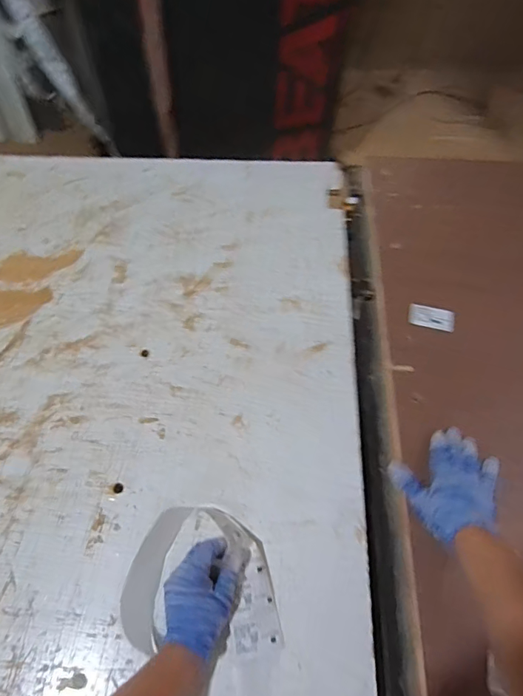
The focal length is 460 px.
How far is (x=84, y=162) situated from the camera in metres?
0.993

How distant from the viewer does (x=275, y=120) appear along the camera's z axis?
1742 mm

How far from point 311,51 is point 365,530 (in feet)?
5.236

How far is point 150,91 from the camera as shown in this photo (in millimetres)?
1511

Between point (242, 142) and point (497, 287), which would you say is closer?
point (497, 287)

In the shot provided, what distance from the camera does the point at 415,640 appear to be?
504 mm

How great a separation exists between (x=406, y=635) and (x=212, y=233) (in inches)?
27.64

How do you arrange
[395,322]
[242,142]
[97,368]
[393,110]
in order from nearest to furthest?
[97,368]
[395,322]
[242,142]
[393,110]

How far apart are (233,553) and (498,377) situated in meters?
0.537

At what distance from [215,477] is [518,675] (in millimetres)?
389

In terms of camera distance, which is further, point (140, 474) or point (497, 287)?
point (497, 287)

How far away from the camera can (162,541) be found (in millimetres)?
557

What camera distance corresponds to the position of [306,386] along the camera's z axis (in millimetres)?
701

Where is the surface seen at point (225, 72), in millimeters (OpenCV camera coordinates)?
(-124, -925, 1607)

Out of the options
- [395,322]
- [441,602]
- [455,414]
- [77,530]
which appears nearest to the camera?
[441,602]

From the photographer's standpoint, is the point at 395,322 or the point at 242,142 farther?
the point at 242,142

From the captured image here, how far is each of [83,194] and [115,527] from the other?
0.654 metres

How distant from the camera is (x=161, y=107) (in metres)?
1.561

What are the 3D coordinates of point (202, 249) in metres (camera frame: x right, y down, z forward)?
(-0.110, -0.179, 0.858)

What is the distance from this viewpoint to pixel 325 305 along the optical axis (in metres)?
0.793

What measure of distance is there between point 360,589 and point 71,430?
0.450m

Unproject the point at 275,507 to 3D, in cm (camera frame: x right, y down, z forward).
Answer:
(1.8, 21.4, 60.6)

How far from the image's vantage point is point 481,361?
2.677 feet
